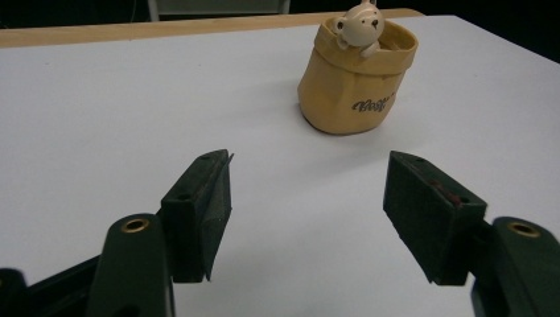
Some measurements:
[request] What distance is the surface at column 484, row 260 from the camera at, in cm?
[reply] 6.5 cm
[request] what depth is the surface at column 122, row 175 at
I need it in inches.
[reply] 7.3 in
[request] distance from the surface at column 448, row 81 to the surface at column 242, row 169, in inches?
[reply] 11.8 in
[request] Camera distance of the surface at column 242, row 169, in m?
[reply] 0.206 m
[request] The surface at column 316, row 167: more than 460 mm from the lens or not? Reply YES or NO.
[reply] NO
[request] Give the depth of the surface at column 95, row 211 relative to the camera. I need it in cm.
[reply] 16.5 cm
